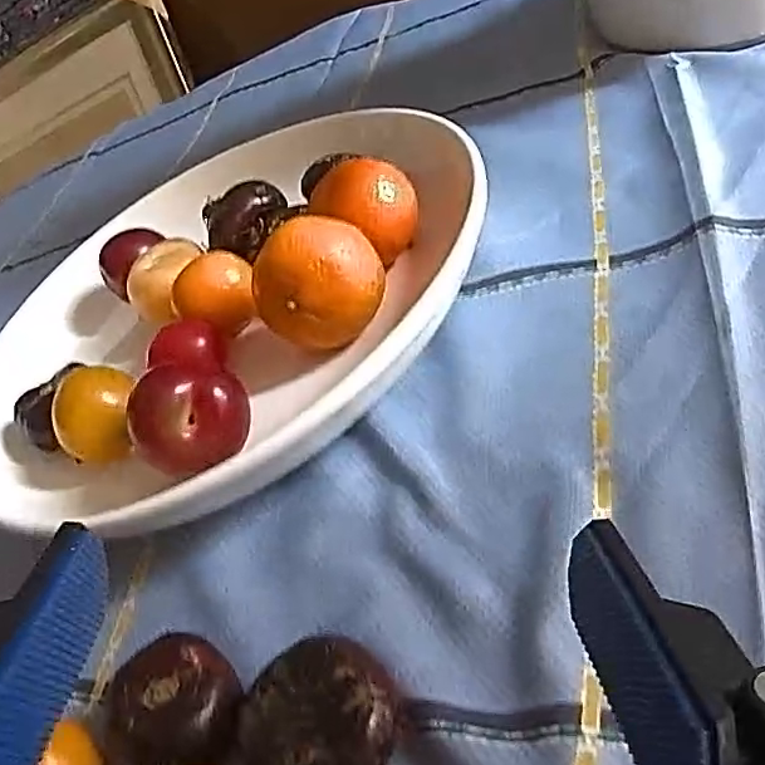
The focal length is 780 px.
Teleop here, how wide is the larger-looking orange fruit @ (318, 278) so I can set the jaws? Answer: 1.8 in
Please give distance of the larger-looking orange fruit @ (318, 278) from the white plate @ (32, 482). Answer: 5.9 in
Guess how far the white plate is from the lens. Answer: 11.8 in
How far from the camera would you say the larger-looking orange fruit @ (318, 278) is? Answer: 10.2 in
